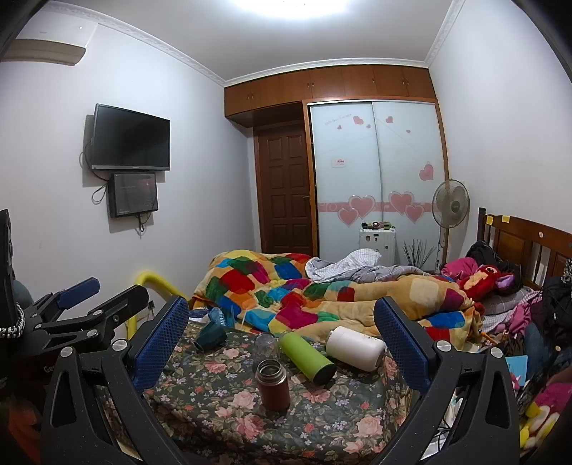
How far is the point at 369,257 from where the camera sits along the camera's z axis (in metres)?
1.246

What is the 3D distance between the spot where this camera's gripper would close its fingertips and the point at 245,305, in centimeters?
86.9

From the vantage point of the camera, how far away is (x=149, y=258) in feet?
4.845

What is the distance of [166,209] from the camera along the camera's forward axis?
1.662m

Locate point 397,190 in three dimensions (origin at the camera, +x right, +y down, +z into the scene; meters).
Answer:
(1.238, -0.488, 2.044)

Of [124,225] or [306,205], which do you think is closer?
[124,225]

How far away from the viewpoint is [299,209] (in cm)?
306.4

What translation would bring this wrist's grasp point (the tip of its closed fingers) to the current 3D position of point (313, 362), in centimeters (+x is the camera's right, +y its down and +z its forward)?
(7.6, 24.2, 30.0)

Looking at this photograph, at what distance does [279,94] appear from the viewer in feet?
7.254

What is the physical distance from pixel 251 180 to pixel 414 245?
236.1cm

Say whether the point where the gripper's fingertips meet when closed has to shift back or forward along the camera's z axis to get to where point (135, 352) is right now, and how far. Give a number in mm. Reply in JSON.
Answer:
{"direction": "back", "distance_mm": 55}

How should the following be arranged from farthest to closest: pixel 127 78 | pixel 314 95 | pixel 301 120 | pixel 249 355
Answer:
pixel 301 120, pixel 314 95, pixel 127 78, pixel 249 355

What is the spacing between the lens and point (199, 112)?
1.986 metres

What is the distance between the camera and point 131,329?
1.172m

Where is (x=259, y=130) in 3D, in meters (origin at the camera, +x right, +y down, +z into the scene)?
(-0.284, -1.582, 3.035)

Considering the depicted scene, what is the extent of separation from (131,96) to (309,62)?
195.3 centimetres

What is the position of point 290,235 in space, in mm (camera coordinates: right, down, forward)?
(177, -14, 3176)

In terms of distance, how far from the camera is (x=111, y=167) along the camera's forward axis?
41.73 inches

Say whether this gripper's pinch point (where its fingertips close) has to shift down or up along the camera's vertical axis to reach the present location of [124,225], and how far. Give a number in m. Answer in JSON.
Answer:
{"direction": "up", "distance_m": 0.112}

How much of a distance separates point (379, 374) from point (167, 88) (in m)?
2.344

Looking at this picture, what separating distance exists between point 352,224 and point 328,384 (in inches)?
80.21

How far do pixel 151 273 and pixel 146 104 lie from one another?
1.351 metres

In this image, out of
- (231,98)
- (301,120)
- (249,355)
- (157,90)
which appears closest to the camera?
(249,355)

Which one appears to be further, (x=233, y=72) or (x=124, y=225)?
(x=233, y=72)

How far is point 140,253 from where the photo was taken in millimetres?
1401

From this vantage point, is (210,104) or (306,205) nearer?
(210,104)

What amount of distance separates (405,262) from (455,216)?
0.804 metres
